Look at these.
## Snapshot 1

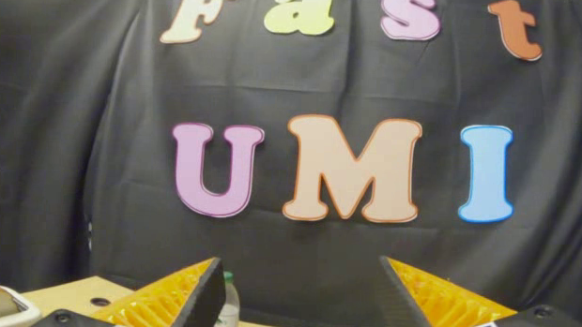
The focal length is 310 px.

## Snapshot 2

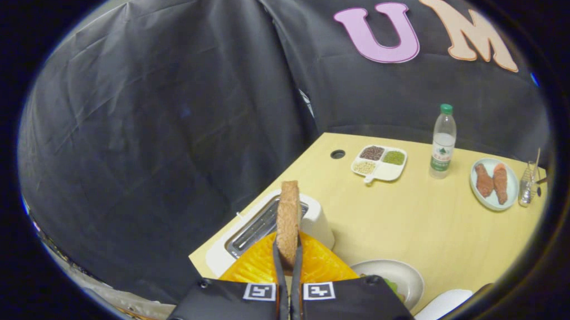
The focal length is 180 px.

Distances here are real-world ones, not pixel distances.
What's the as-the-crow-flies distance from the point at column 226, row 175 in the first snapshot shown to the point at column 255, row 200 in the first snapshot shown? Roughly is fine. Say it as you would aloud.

Eleven centimetres.

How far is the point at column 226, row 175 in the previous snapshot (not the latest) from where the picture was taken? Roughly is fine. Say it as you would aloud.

Eighty-four centimetres.

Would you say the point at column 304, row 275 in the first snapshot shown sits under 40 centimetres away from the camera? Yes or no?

No.

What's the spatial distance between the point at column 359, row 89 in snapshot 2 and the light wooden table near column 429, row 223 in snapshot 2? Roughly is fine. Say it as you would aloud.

Fifty-nine centimetres.

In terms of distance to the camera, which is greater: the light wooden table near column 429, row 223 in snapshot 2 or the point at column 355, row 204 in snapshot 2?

The point at column 355, row 204 in snapshot 2.

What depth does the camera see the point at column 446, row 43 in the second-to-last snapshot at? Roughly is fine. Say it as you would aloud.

Seventy-seven centimetres.

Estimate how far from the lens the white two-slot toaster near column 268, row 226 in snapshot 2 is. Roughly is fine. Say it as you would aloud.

Twenty-eight centimetres.

